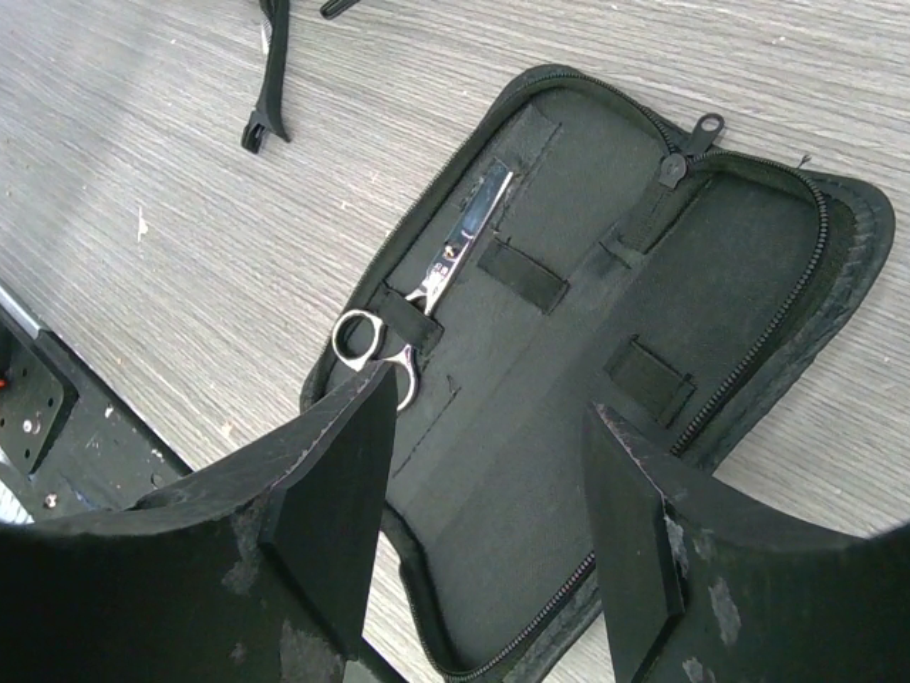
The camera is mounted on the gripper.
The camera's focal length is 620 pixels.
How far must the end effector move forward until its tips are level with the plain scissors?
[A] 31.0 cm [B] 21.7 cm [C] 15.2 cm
C
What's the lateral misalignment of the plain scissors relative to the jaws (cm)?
0.4 cm right.
